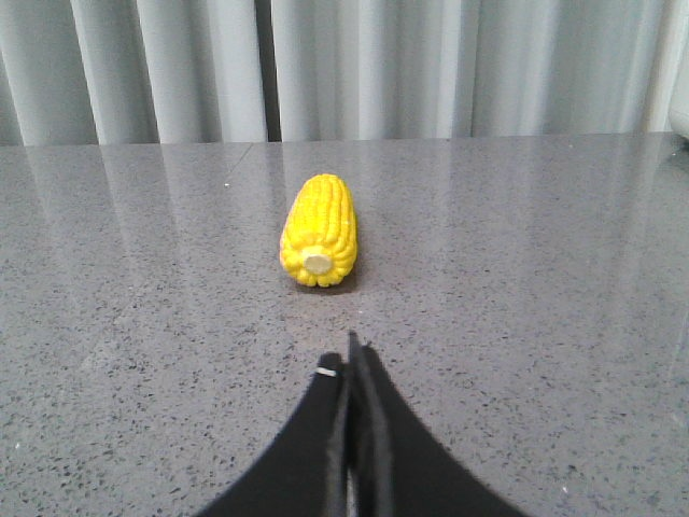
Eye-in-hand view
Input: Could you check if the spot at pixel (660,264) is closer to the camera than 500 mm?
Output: yep
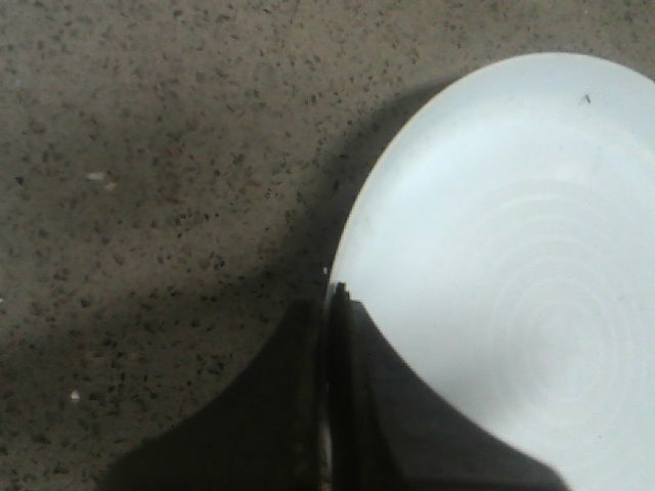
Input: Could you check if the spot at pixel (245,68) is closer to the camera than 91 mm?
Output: nope
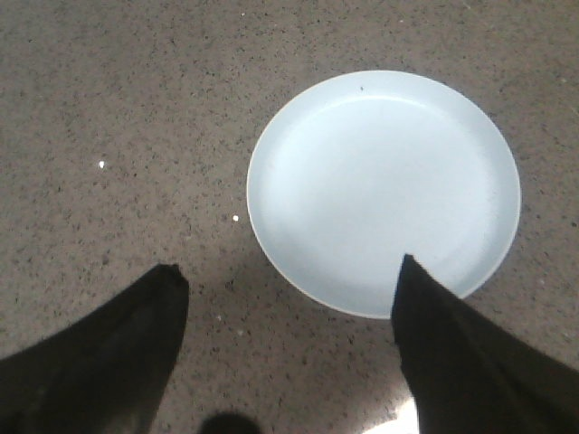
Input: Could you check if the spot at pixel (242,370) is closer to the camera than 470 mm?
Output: yep
